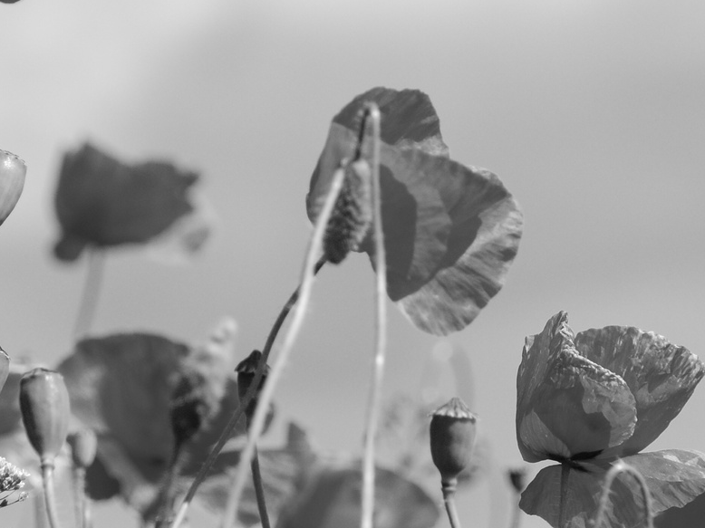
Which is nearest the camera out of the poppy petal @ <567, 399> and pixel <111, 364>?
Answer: the poppy petal @ <567, 399>
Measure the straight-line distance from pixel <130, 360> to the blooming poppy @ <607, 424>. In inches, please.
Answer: 5.7 inches
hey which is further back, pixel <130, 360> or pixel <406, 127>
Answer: pixel <130, 360>
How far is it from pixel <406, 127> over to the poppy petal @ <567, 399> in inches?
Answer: 2.3 inches
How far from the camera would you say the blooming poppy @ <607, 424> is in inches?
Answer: 16.2 inches
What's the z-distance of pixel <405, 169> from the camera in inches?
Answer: 15.4 inches
